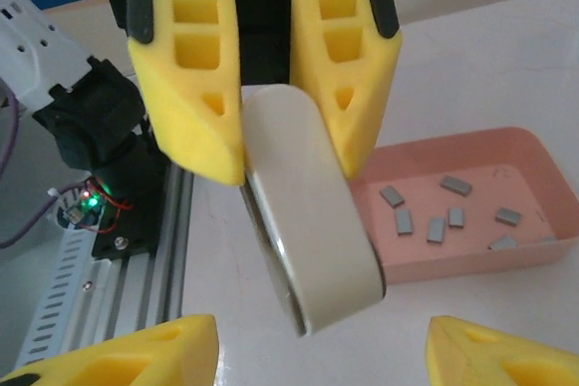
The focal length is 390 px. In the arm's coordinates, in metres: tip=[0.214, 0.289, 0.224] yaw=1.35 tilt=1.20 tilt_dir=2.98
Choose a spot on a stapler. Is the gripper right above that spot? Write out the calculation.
Stapler: at (314, 228)
Where the gripper would land: (322, 333)
Error right in the image ≈ 0.000 m
Error up in the image ≈ 0.018 m
Image right, in the arm's axes = (cos(yaw), sin(yaw)) = (cos(1.35), sin(1.35)) = (0.219, 0.976)
Image up, in the arm's axes = (-sin(yaw), cos(yaw)) = (-0.976, 0.219)
Move = error right · image right + error up · image up = 0.000 · (0.219, 0.976) + 0.018 · (-0.976, 0.219) = (-0.018, 0.004) m
Goal = tip + move = (0.214, 0.289) + (-0.018, 0.004) = (0.196, 0.293) m
Distance to move = √((-0.018)² + 0.004²) = 0.018 m
Lined up (within 0.02 m)? 0.018 < 0.02, so yes
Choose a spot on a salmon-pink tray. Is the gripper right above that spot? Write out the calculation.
Salmon-pink tray: at (558, 194)
Where the gripper would land: (322, 333)
Error right in the image ≈ 0.172 m
Error up in the image ≈ 0.179 m
Image right, in the arm's axes = (cos(yaw), sin(yaw)) = (cos(1.35), sin(1.35)) = (0.219, 0.976)
Image up, in the arm's axes = (-sin(yaw), cos(yaw)) = (-0.976, 0.219)
Move = error right · image right + error up · image up = 0.172 · (0.219, 0.976) + 0.179 · (-0.976, 0.219) = (-0.137, 0.207) m
Goal = tip + move = (0.214, 0.289) + (-0.137, 0.207) = (0.077, 0.496) m
Distance to move = √((-0.137)² + 0.207²) = 0.248 m
Lined up (within 0.02 m)? 0.248 ≥ 0.02, so no
